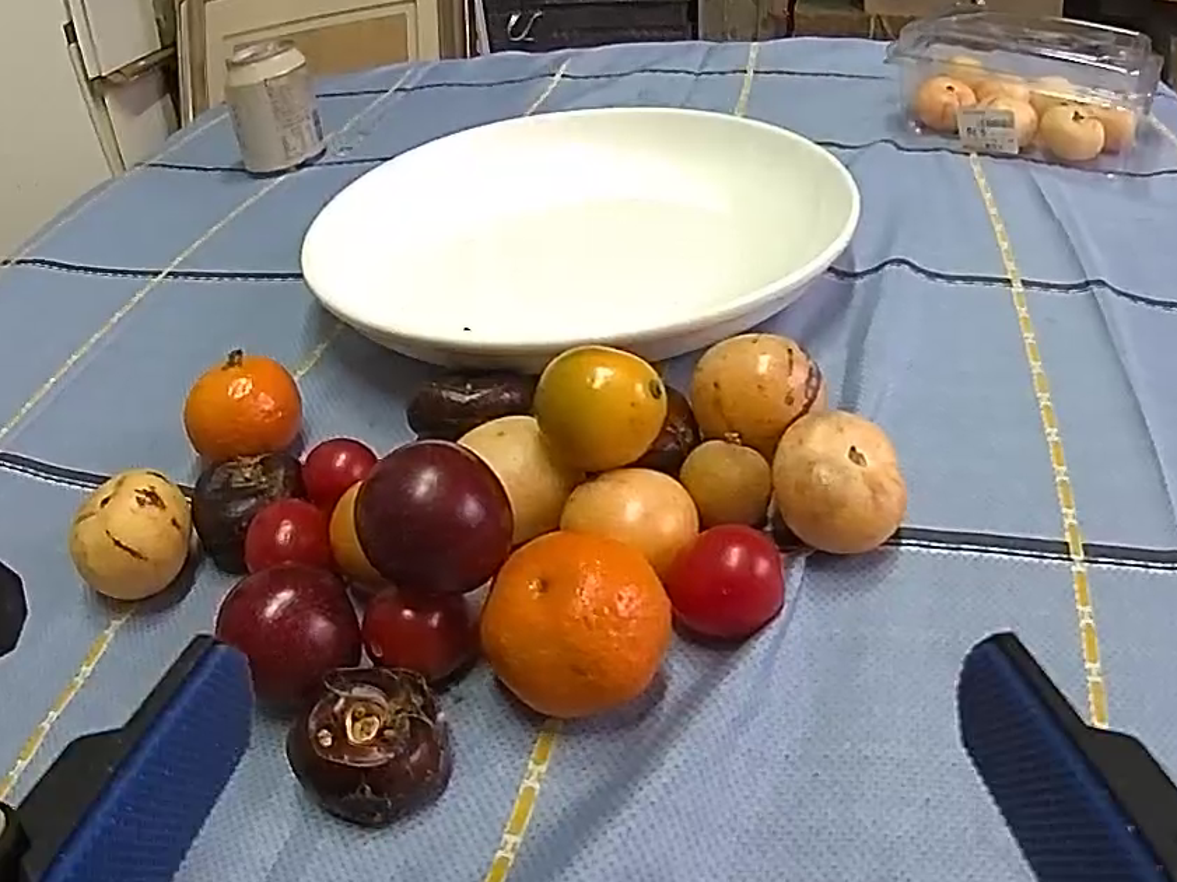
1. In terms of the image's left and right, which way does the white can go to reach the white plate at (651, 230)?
Right.
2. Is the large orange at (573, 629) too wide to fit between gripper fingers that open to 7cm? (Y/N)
N.
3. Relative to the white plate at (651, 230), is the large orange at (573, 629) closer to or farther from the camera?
Closer.
